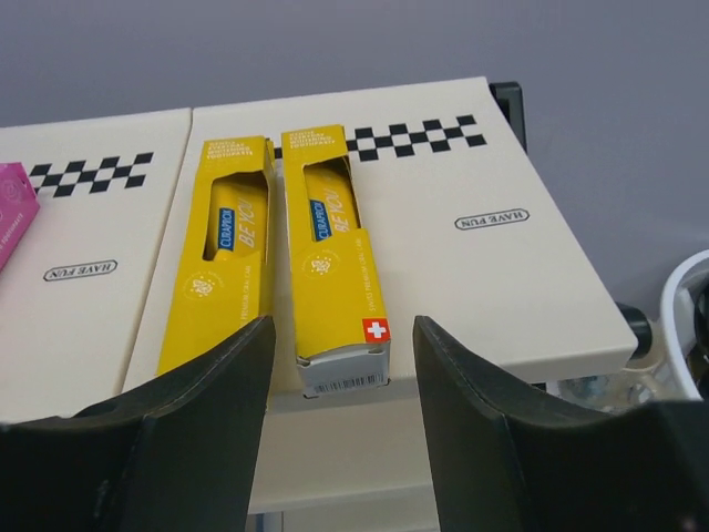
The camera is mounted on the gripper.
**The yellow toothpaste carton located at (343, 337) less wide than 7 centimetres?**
yes

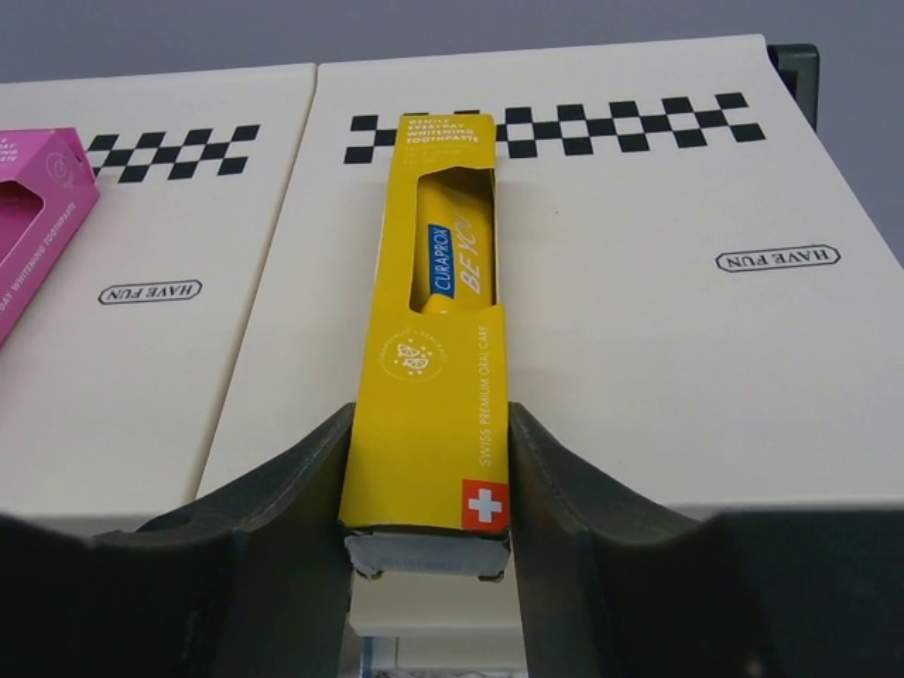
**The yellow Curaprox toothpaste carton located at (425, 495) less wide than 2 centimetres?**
no

